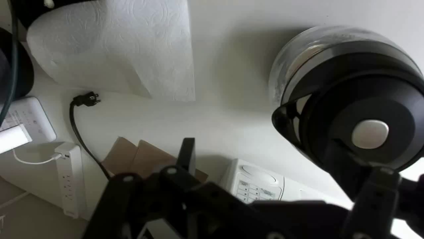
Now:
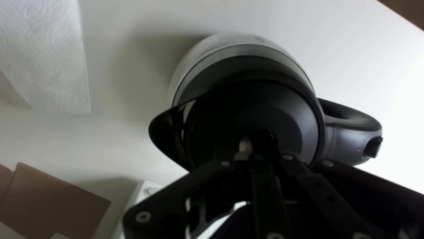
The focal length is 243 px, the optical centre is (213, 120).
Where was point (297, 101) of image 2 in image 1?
[412, 93]
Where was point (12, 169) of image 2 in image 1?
[136, 145]
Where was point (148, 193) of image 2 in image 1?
[243, 169]
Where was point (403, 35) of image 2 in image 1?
out of view
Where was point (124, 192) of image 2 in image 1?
[219, 168]
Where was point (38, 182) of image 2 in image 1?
[153, 156]
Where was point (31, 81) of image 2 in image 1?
[153, 76]
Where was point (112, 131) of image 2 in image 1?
[211, 117]
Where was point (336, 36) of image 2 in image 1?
out of view
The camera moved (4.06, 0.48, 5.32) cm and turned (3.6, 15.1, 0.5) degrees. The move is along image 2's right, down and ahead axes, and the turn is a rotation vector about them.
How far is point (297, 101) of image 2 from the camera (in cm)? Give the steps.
In image 1: (412, 93)
Lens distortion: small
Without the rotation = (412, 93) rotated by (-3.6, -15.1, -0.5) degrees = (322, 110)
Shift in x = 322 − 297 = 25 px
Pixels from centre = 322 − 213 = 109 px
Depth = (focal length × move right − pixels from centre × move ahead) / shift = (243 × 4.06 − 109 × 5.32) / 25 = (986.58 − 579.88) / 25 = 406.7 / 25 = 16.3 cm
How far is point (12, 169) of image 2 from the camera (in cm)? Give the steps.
In image 1: (136, 145)
Lens distortion: small
Without the rotation = (136, 145) rotated by (-3.6, -15.1, -0.5) degrees = (56, 166)
Shift in x = 56 − 12 = 44 px
Pixels from centre = 56 − 213 = -157 px
Depth = (focal length × move right − pixels from centre × move ahead) / shift = (243 × 4.06 − (-157) × 5.32) / 44 = (986.58 − (-835.24)) / 44 = 1821.82 / 44 = 41.4 cm
